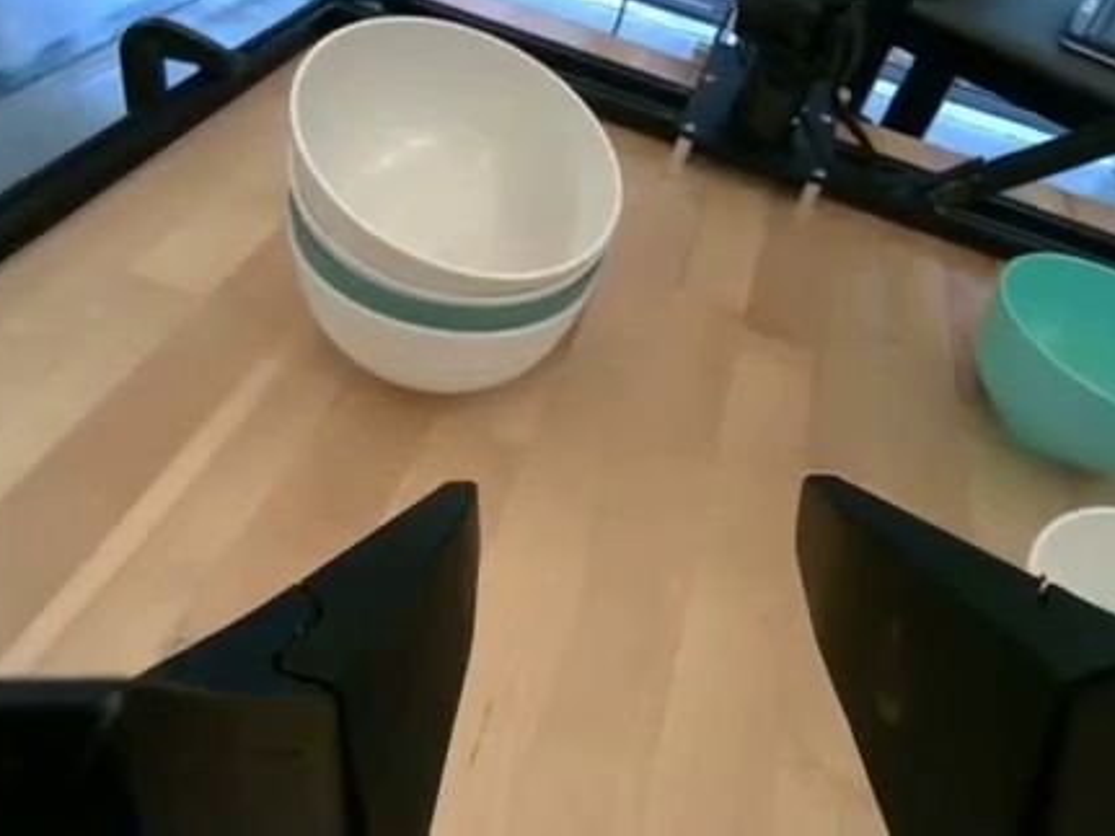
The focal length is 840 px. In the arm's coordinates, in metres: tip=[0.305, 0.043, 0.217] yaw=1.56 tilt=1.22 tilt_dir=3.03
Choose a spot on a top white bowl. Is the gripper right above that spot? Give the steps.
Top white bowl: pixel (456, 174)
Spot straight below the gripper: below the picture
Gap right in the picture ≈ -0.026 m
Gap up in the picture ≈ 0.315 m
Picture right, in the arm's axes = (cos(yaw), sin(yaw)) = (cos(1.56), sin(1.56)) = (0.011, 1.000)
Picture up, in the arm's axes = (-sin(yaw), cos(yaw)) = (-1.000, 0.011)
Move = gap right * picture right + gap up * picture up = -0.026 * (0.011, 1.000) + 0.315 * (-1.000, 0.011) = (-0.315, -0.023) m
New position = tip + move = (0.305, 0.043) + (-0.315, -0.023) = (-0.010, 0.020) m
Length of the move = sqrt((-0.315)^2 + (-0.023)^2) = 0.316 m
Lined up (within 0.02 m)? 0.316 >= 0.02, so no
